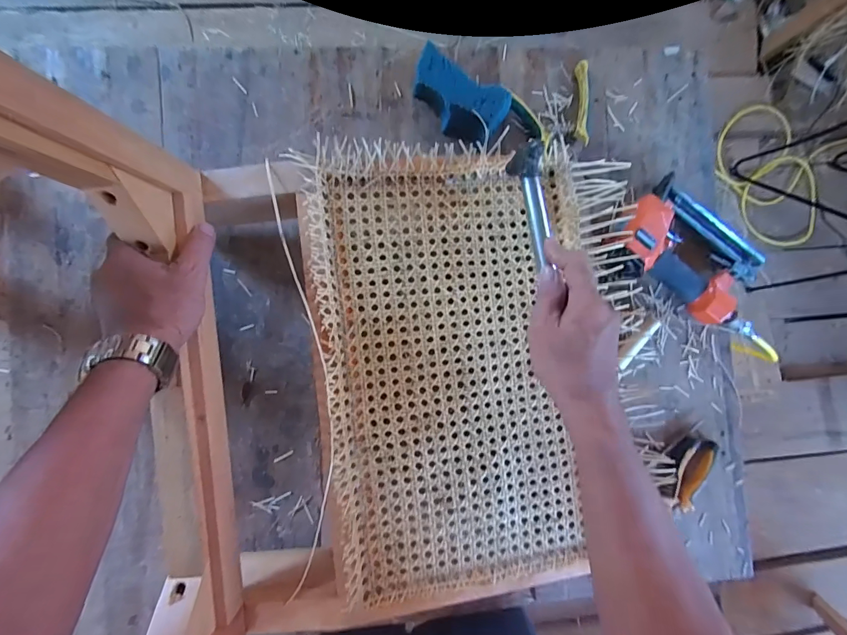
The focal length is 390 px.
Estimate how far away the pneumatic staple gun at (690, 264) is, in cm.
55.2
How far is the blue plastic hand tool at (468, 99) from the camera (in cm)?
53.5
